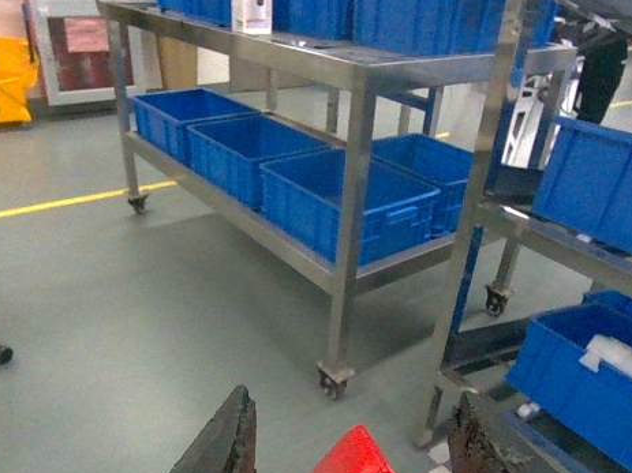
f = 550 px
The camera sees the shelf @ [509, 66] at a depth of ninety-six centimetres.
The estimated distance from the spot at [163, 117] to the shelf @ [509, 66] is one hundred forty-three centimetres.
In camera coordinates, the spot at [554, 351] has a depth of one hundred fourteen centimetres.
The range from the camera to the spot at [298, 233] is one hundred fifty-three centimetres.
